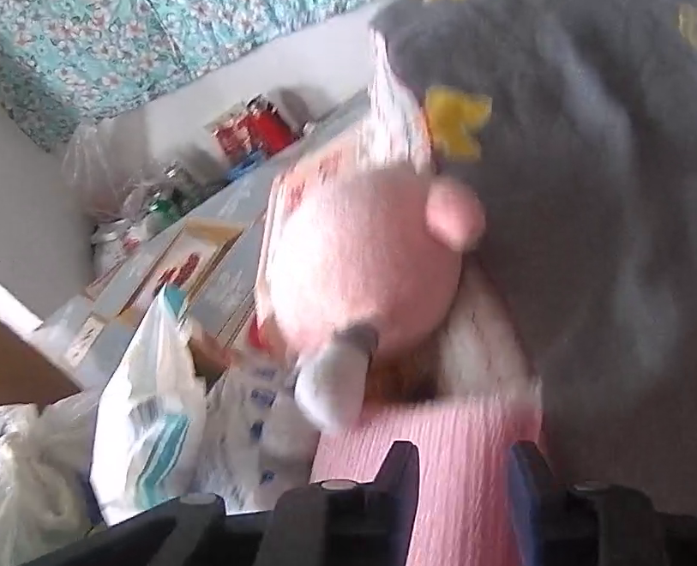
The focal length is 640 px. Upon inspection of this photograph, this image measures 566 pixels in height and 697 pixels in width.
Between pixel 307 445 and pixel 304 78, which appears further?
pixel 304 78

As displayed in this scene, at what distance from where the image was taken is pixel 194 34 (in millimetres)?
1806

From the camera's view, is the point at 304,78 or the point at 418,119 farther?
the point at 304,78

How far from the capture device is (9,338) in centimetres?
54.4

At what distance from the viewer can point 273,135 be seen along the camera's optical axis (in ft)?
6.405

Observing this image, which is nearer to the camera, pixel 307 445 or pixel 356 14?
pixel 307 445

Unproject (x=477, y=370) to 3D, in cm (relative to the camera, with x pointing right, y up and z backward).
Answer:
(5.0, -3.4, -24.4)

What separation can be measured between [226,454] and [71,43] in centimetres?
191.1

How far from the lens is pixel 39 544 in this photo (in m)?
0.320

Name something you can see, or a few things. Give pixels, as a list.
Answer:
- pink sponge (441, 470)

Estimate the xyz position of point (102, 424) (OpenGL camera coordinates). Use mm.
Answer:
(-124, -68, -297)

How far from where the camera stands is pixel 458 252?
0.265 meters

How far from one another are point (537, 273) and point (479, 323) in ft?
0.113

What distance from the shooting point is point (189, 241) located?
2.188 ft

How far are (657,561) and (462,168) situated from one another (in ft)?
0.933

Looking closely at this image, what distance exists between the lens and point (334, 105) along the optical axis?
198.9cm

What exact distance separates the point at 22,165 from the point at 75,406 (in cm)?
180.9

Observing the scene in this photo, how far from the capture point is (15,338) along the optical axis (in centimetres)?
55.1
